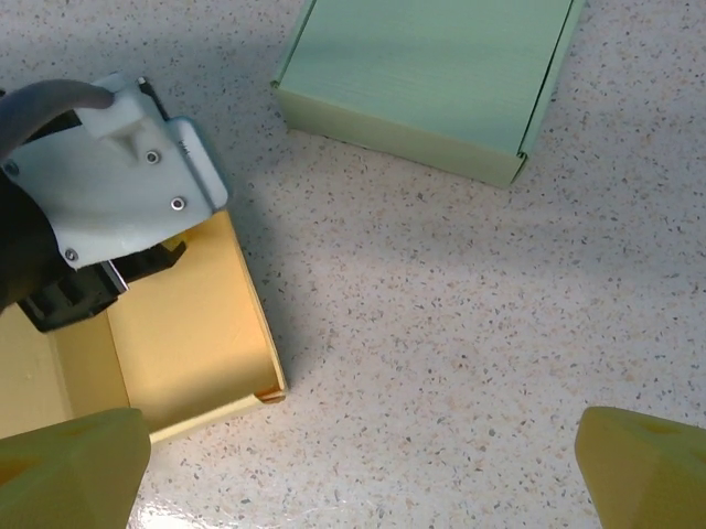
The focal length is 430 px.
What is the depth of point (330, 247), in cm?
27.1
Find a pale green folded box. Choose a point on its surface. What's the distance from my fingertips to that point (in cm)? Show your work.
Where the fingertips would meet: at (361, 429), depth ≈ 9.3 cm
Pale green folded box: at (430, 76), depth ≈ 23.5 cm
Ahead = object depth − fingertip depth = 23.5 − 9.3 = 14.2 cm
Right of the fingertips ≈ 4.0 cm
Down from the fingertips ≈ -14.0 cm
Straight-line distance = √(ahead² + right² + down²) = √(14.2² + 4.0² + (-14.0)²) = 20.3 cm
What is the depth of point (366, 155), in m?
0.277
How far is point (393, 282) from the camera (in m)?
0.262
